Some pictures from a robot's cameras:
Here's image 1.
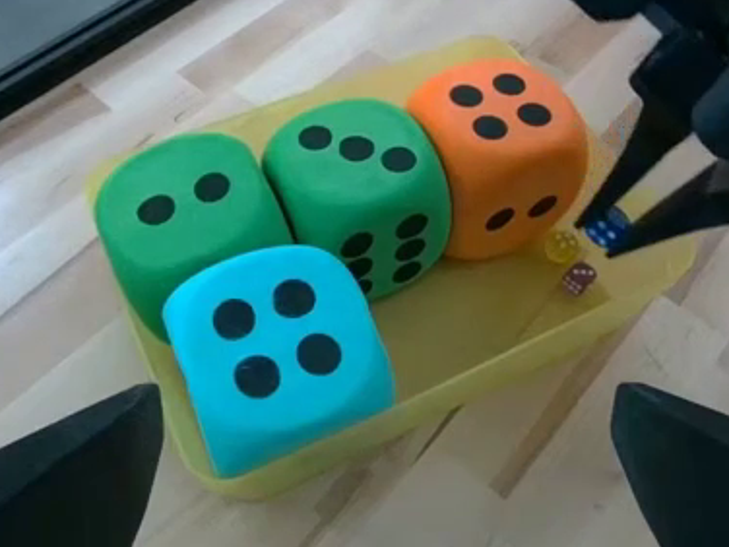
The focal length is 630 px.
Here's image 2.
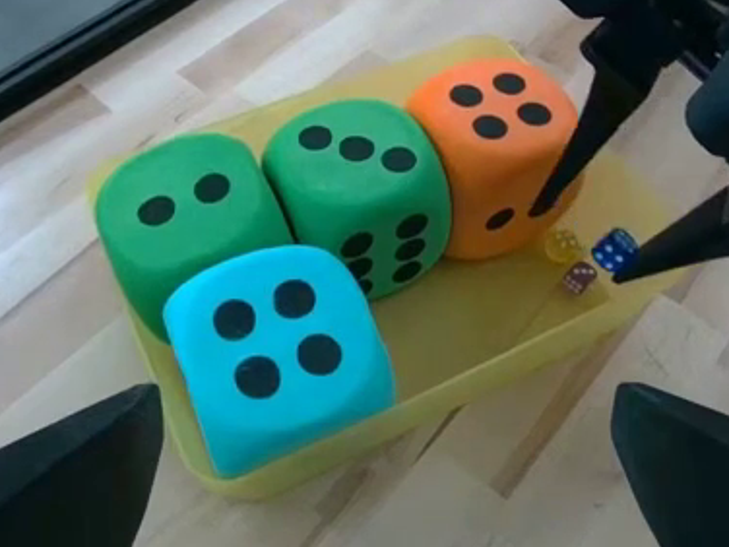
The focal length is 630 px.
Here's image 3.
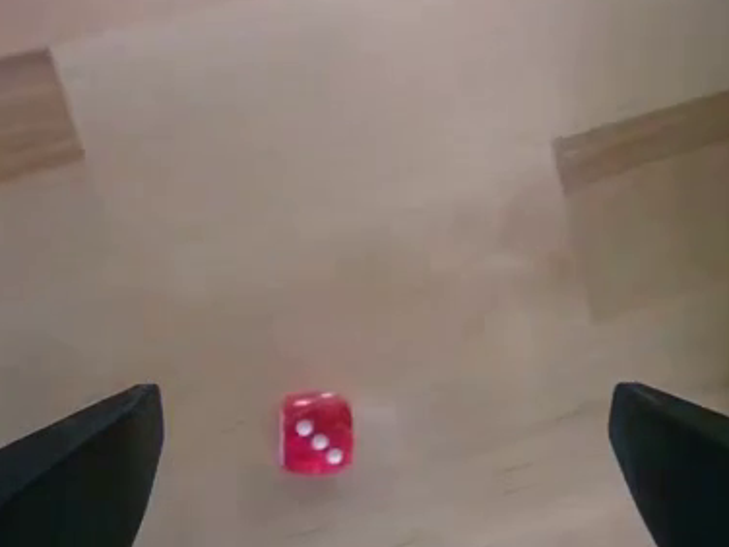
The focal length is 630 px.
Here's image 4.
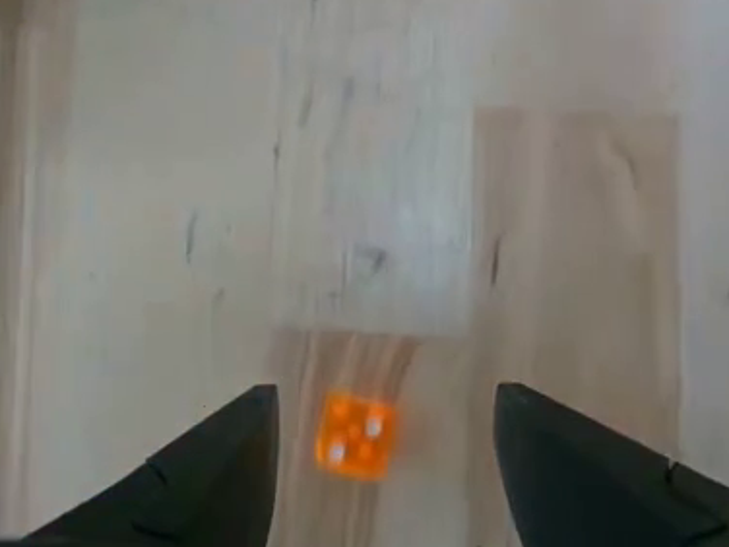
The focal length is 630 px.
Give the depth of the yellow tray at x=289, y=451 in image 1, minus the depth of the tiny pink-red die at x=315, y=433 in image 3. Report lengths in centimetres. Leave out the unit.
11.5

